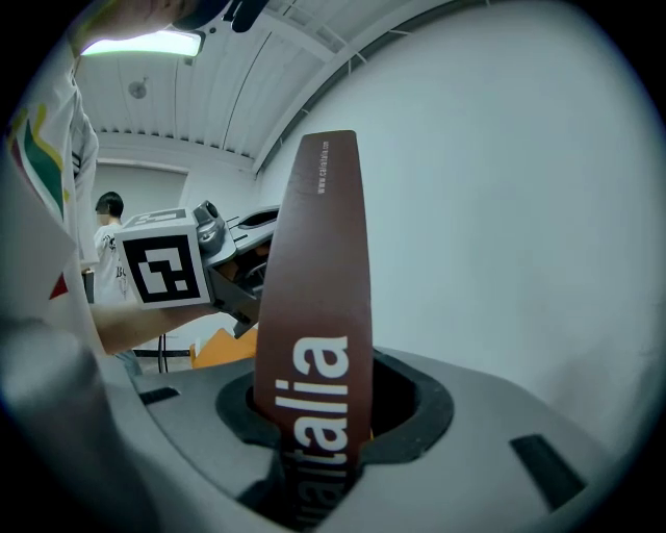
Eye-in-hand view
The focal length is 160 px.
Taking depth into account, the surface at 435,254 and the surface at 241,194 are 255.9 centimeters apart.
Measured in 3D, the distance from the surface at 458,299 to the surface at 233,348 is 117.4 centimeters.
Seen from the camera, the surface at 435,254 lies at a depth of 40.2 centimeters.
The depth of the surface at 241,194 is 201.8 centimeters.
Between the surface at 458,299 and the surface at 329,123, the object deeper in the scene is the surface at 329,123.
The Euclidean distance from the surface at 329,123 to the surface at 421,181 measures 94.9 centimeters.
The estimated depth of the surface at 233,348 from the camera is 83.4 centimeters.
